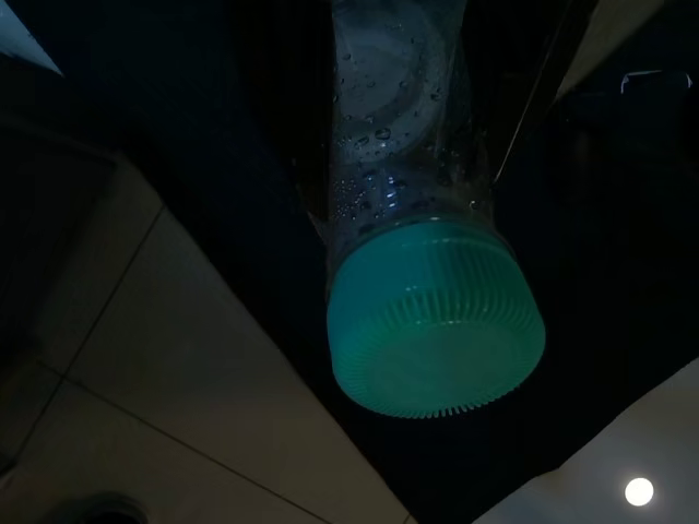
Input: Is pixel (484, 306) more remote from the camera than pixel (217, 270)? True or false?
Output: false
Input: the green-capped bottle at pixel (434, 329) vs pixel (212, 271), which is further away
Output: pixel (212, 271)
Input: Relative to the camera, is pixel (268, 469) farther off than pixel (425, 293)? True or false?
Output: true
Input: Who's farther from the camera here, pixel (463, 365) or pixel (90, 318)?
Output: pixel (90, 318)
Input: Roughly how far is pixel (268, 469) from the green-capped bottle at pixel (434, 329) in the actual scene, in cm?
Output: 80.2
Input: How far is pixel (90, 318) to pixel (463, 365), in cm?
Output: 81.9
